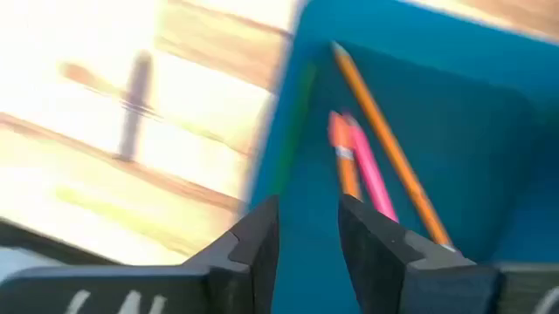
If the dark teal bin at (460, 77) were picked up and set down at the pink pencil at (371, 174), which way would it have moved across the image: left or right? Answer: left
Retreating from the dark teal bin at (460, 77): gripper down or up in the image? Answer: down
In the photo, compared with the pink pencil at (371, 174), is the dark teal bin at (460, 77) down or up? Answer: up
